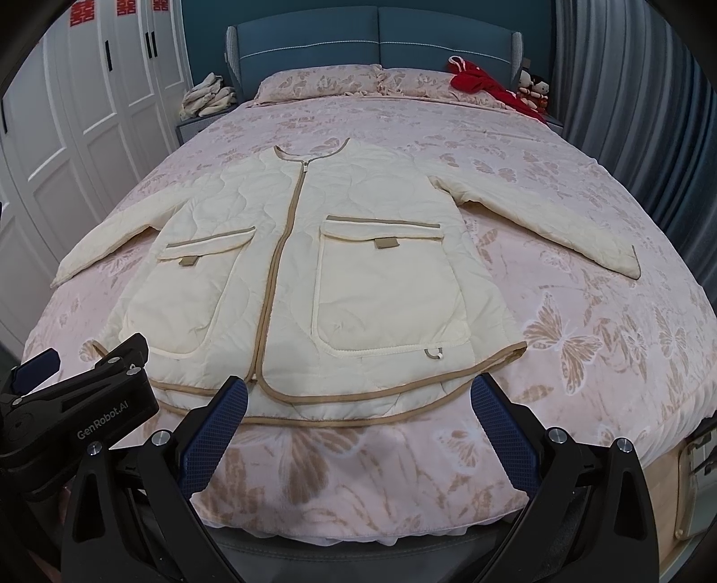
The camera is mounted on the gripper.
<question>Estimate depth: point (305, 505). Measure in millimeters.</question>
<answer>180 mm</answer>
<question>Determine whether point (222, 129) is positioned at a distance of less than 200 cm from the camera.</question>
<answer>yes</answer>
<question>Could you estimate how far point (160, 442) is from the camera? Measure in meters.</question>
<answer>0.063 m</answer>
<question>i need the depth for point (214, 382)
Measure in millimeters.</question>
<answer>225 mm</answer>
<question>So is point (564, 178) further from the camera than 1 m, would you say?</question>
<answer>no</answer>
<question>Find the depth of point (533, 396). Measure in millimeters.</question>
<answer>223 mm</answer>
